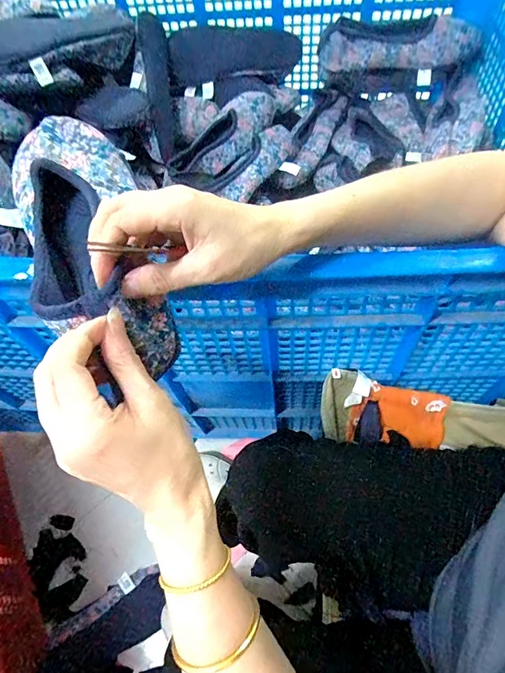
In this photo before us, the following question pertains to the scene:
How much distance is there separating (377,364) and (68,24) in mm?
794

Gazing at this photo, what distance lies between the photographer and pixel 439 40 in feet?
2.378

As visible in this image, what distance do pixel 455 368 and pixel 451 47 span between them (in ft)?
1.913

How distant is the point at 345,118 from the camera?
835 millimetres

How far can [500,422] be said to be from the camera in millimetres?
516

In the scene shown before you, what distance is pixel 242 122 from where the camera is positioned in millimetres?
749

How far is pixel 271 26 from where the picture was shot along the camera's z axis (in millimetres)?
818

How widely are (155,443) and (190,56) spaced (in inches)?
34.48

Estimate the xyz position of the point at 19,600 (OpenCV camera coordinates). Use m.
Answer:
(-0.410, 0.466, 0.732)

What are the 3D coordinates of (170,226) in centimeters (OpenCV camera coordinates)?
(-5.1, -6.8, 26.2)

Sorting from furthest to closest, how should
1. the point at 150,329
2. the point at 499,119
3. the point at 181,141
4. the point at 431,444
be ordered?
the point at 181,141, the point at 499,119, the point at 431,444, the point at 150,329

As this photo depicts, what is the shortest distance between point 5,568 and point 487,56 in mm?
1235

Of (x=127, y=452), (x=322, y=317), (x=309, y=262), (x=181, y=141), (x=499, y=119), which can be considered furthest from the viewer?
(x=181, y=141)

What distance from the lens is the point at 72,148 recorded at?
36.1cm

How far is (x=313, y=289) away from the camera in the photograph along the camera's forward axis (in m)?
0.372

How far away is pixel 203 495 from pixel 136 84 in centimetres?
75.8

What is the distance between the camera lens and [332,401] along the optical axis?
20.23 inches

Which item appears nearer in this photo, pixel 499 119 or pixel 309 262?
pixel 309 262

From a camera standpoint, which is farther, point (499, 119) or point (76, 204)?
point (499, 119)

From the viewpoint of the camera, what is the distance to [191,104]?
0.831m

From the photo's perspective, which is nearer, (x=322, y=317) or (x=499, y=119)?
(x=322, y=317)

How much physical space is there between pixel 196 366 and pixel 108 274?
278 mm

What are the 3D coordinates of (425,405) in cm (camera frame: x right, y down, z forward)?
(22.1, 8.8, 52.8)
